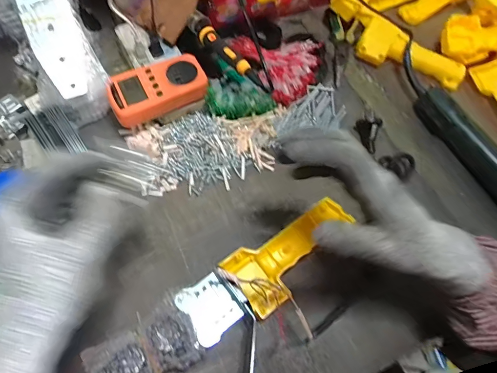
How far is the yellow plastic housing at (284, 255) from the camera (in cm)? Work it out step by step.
Edge pixels: (241, 291), (343, 209)
Actual size ≈ 15.0 cm
Size in the image = sqrt((343 - 241)^2 + (291 - 209)^2) = 131 px
Focal length ≈ 360 px
Depth = focal length * actual size / size in the image = 360 * 15.0 / 131 = 41.2 cm
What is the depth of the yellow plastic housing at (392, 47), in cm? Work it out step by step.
Edge pixels: (361, 33), (460, 83)
Actual size ≈ 17.8 cm
Size in the image = sqrt((460 - 361)^2 + (83 - 33)^2) = 111 px
Depth = focal length * actual size / size in the image = 360 * 17.8 / 111 = 57.7 cm
